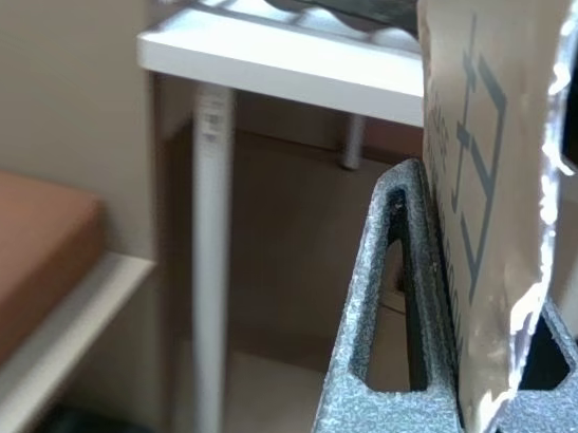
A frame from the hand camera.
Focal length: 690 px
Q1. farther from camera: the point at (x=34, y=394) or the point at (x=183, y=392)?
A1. point at (x=183, y=392)

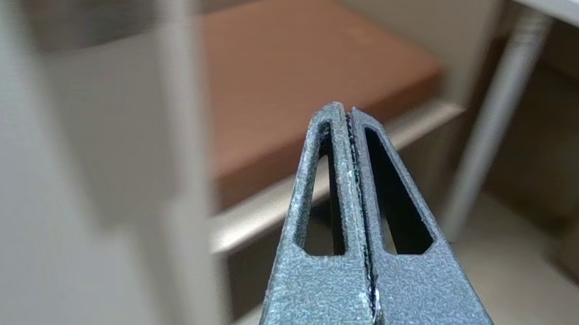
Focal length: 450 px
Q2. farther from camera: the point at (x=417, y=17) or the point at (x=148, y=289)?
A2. point at (x=417, y=17)

